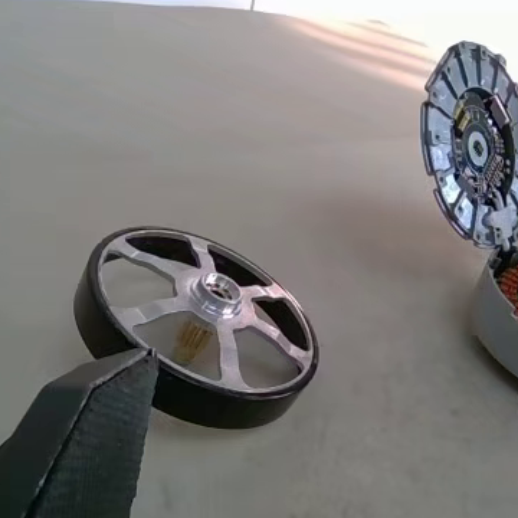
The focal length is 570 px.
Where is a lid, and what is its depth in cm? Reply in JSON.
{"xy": [476, 118], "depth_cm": 25.2}
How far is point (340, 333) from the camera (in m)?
0.236
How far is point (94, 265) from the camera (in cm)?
16.9
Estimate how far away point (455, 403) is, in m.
0.218
